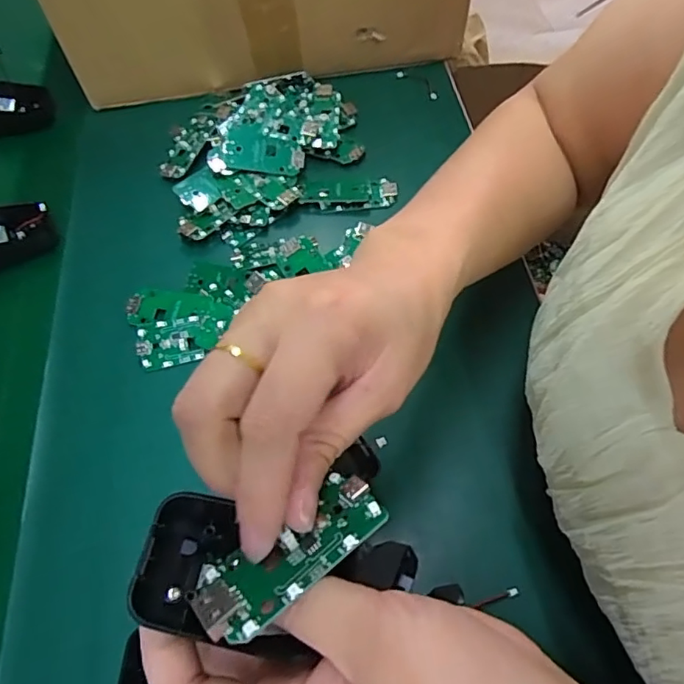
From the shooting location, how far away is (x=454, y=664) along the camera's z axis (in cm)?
14.3

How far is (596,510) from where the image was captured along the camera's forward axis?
195mm

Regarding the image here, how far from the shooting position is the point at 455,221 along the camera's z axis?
23.8cm

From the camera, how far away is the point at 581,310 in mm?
215

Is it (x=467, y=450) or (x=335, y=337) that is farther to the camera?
(x=467, y=450)

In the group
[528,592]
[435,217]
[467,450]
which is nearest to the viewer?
[435,217]

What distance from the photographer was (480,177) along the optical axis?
0.890 ft

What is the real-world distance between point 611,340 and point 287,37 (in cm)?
42.3

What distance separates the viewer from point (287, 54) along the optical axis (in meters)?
0.49

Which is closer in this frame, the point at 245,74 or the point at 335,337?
the point at 335,337

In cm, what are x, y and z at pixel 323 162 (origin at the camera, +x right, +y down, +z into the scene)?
(-1.6, -15.1, 45.2)

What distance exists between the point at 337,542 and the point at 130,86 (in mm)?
474

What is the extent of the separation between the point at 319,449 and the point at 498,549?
17.5 centimetres

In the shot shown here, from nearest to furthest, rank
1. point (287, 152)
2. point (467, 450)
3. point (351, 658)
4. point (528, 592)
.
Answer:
point (351, 658) → point (528, 592) → point (467, 450) → point (287, 152)

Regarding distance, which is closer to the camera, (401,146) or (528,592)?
(528,592)

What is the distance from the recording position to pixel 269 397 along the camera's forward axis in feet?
0.52

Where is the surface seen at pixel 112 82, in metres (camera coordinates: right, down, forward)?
(-0.205, -0.232, 0.480)

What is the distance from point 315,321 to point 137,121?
1.453 ft

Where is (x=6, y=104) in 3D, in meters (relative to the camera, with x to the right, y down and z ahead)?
(-0.322, -0.228, 0.516)

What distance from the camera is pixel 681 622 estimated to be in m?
0.17

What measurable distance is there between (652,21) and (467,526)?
0.27m

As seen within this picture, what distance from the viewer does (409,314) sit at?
0.615ft

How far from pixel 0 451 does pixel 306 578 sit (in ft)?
0.99
